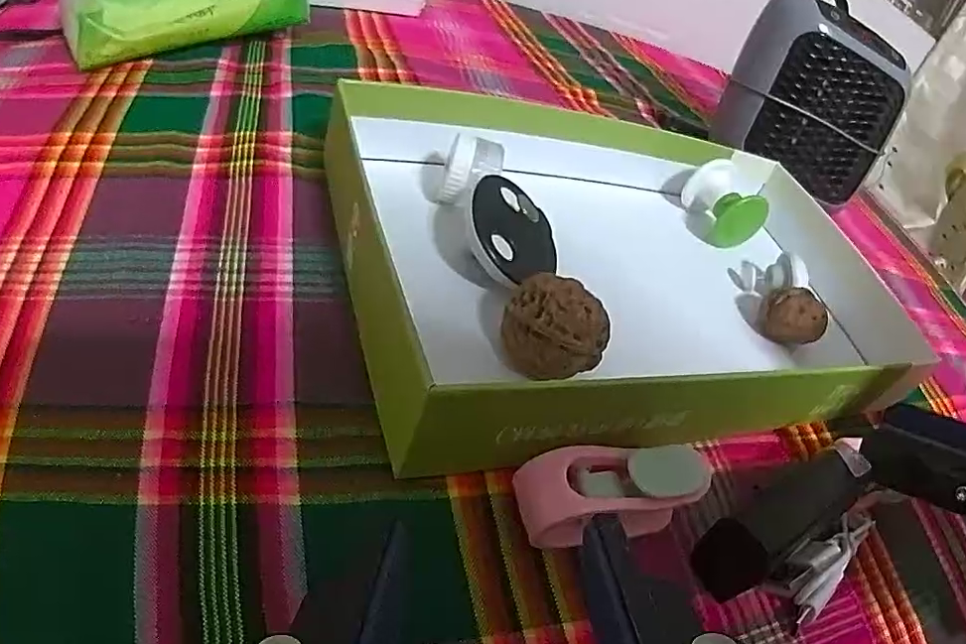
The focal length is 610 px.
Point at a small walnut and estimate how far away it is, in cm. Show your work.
Position in the image: (556, 326)
Endpoints: (504, 317), (608, 342)
Span in pixels = √((608 − 504)² + (342 − 317)²) = 107 px
Real span ≈ 3.0 cm
Distance = focal length × real span / span in pixels = 610 × 3.0 / 107 = 17.1 cm
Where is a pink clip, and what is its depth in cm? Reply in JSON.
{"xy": [556, 510], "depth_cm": 13.5}
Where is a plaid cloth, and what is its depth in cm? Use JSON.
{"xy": [38, 421], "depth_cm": 12.2}
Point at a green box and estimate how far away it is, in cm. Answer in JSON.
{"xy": [501, 421], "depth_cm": 13.8}
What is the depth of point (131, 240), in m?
0.169
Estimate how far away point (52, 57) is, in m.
0.227
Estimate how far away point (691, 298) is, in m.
0.240
